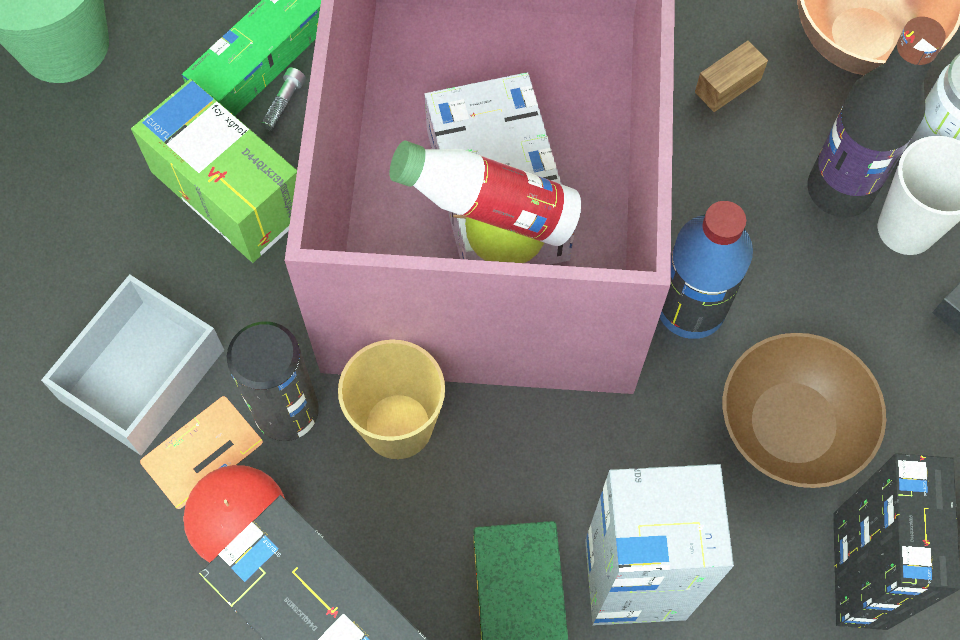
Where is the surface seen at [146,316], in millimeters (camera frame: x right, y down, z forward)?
(-281, -3, 1097)

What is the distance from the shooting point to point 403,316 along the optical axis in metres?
0.955

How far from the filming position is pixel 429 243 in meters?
1.124

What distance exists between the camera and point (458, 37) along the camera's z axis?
1.206 meters

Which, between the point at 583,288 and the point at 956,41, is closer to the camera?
the point at 583,288

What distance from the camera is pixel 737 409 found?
3.456 feet

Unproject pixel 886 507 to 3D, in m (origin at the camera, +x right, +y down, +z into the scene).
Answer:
(0.279, 0.129, 0.894)

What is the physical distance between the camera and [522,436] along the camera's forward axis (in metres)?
1.061

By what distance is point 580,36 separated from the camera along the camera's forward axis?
120.6cm

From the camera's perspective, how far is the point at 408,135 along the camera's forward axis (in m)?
1.165

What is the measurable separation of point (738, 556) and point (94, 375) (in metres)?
0.543

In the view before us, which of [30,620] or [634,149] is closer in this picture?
[30,620]

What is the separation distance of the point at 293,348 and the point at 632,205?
324mm

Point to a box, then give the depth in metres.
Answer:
[897,543], 0.864 metres

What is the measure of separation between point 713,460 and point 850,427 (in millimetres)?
114

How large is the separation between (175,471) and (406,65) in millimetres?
423

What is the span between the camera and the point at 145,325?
1.094 m
